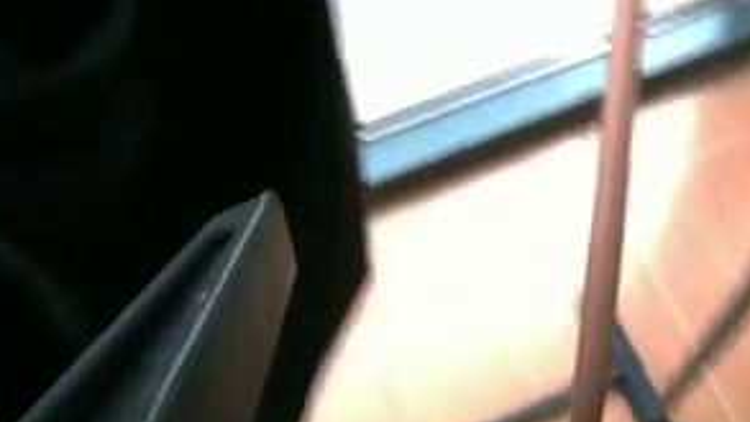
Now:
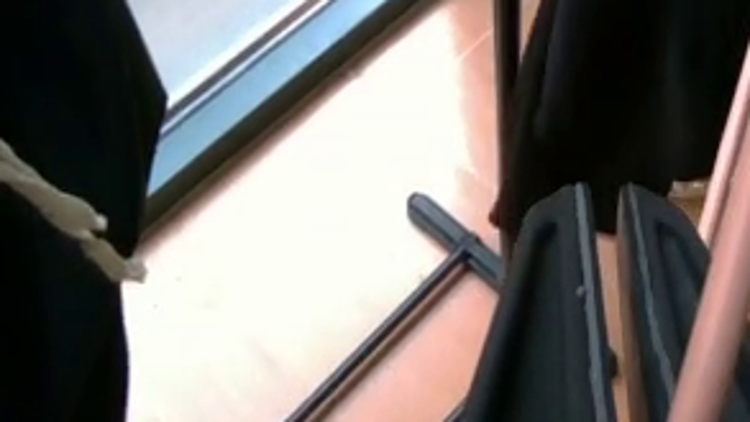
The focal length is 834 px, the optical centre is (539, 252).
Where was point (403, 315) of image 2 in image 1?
[536, 409]
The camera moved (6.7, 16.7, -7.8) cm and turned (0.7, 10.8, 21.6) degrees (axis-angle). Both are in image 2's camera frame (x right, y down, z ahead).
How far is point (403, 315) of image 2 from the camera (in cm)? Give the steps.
Same point in image 1: (536, 409)
Lens distortion: small
Corrected for the turn = (536, 409) rotated by (-0.7, -10.8, -21.6) degrees = (442, 441)
Parallax in y = 441 - 315 = 126 px
Pixels from centre = 441 - 252 = 189 px
Depth = (focal length · move down - pixels from centre · move ahead) / parallax = (834 · 16.7 - 189 · (-7.8)) / 126 = (13927.8 - (-1474.2)) / 126 = 15402 / 126 = 122.2 cm
